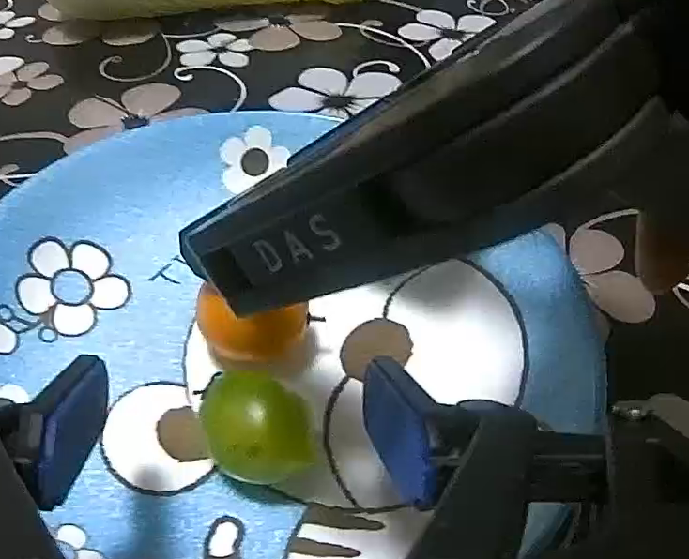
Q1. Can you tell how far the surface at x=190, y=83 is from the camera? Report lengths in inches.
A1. 13.7 inches

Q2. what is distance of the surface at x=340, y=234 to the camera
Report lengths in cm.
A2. 10.7 centimetres

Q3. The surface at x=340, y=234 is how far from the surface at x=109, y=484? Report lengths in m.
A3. 0.122 metres

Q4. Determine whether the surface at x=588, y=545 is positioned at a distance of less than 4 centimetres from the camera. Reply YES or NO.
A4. NO

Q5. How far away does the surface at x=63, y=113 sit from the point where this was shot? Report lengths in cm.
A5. 32.3 centimetres

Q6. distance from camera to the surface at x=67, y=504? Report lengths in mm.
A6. 179 millimetres

